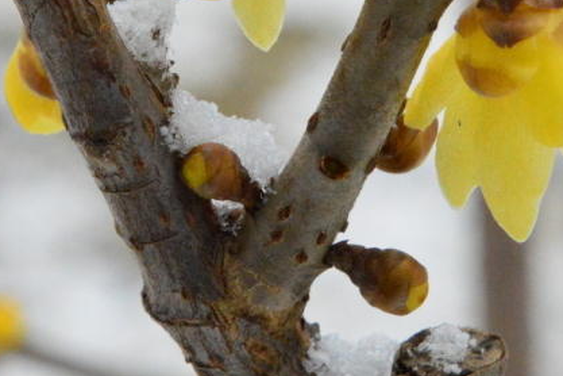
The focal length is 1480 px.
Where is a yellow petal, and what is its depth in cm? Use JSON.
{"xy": [511, 168], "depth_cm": 12.7}
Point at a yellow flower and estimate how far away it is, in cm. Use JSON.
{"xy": [532, 94], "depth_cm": 11.8}
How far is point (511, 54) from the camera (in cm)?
11.6
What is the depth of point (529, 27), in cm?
11.4
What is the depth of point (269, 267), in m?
0.126
